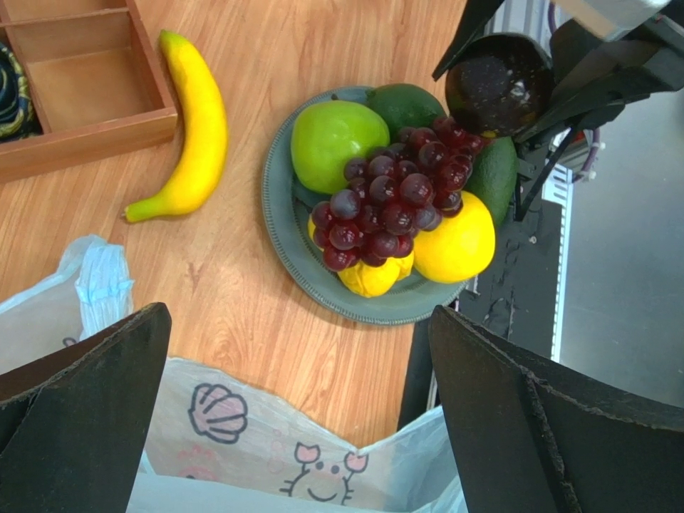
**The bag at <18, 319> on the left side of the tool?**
yes

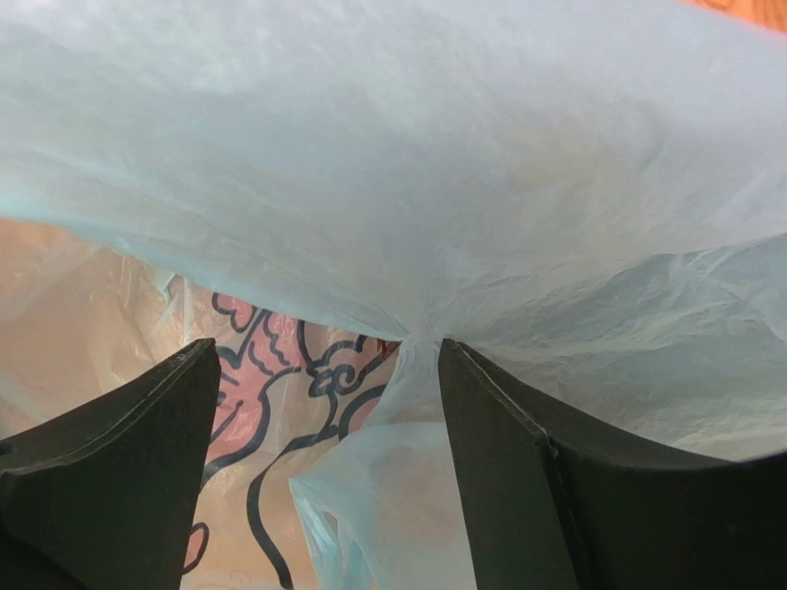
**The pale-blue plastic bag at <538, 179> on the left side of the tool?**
no

